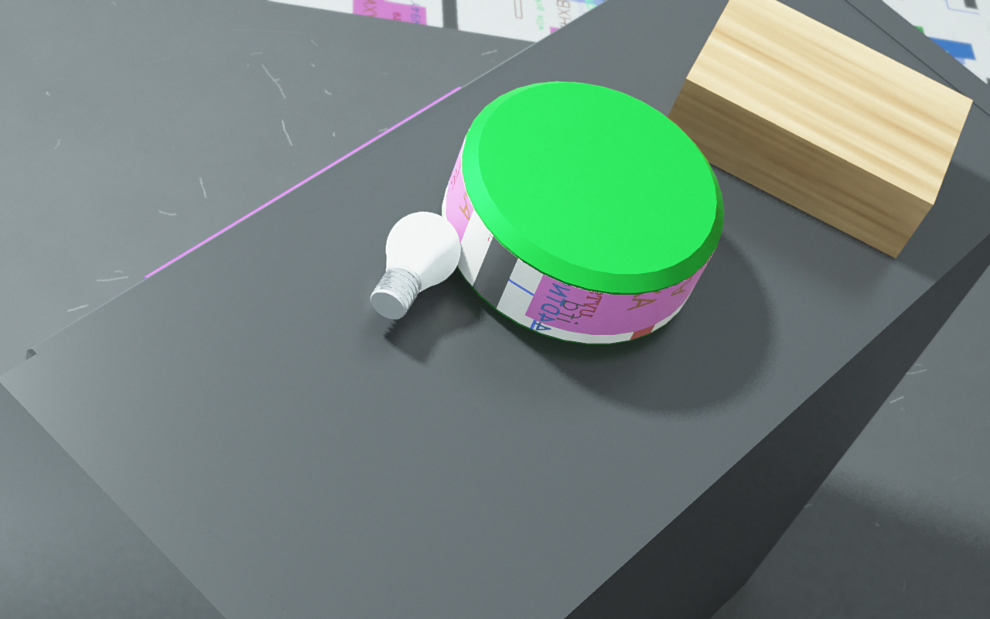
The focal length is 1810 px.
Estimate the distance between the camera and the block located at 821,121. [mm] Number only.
610

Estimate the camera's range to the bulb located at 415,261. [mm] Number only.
542

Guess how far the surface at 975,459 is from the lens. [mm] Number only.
1021

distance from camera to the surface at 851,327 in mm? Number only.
598

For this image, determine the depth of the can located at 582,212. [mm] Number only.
549

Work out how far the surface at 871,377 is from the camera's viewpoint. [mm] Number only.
680

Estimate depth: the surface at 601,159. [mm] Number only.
564

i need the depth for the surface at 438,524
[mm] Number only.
512

